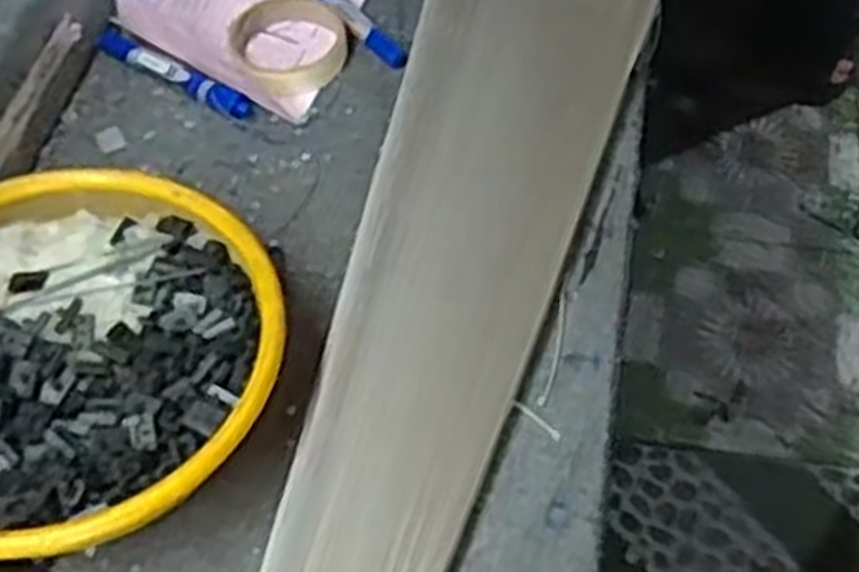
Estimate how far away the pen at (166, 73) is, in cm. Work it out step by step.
Edge pixels: (100, 36), (254, 117)
True size across the view: about 13.1 cm
Apparent size = sqrt((254 - 100)^2 + (117 - 36)^2) = 174 px
Focal length: about 1090 px
Distance from the camera = focal length * true size / apparent size = 1090 * 13.1 / 174 = 82.1 cm
